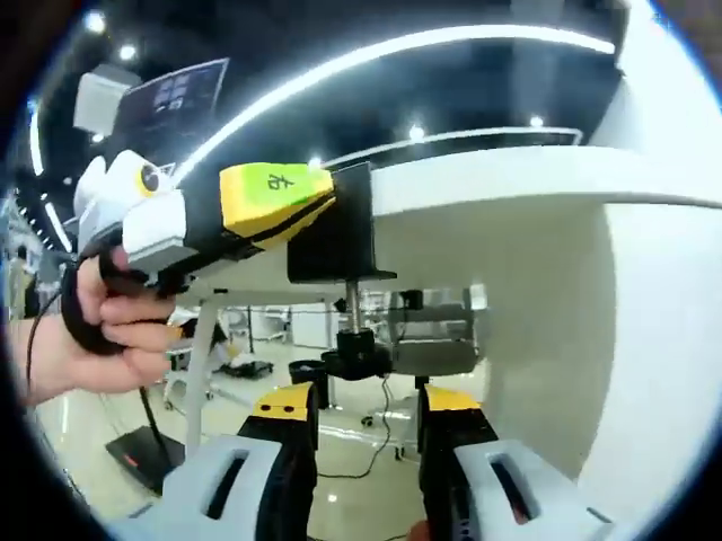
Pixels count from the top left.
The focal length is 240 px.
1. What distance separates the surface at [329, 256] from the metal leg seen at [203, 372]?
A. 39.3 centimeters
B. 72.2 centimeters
B. 72.2 centimeters
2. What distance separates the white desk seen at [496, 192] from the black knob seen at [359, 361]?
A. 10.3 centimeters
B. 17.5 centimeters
A. 10.3 centimeters
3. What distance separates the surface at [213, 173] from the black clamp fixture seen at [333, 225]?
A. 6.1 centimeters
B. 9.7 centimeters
A. 6.1 centimeters
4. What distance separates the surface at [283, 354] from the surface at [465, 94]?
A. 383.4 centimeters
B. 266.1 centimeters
A. 383.4 centimeters
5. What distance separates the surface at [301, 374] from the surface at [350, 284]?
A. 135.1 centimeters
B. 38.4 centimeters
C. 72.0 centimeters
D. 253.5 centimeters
A. 135.1 centimeters
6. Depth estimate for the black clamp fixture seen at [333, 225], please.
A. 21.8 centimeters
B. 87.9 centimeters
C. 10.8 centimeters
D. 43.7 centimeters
C. 10.8 centimeters
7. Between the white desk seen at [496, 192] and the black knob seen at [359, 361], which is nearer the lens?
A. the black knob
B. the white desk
B. the white desk
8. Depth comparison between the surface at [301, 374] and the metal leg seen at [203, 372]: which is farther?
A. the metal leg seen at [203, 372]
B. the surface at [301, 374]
B. the surface at [301, 374]
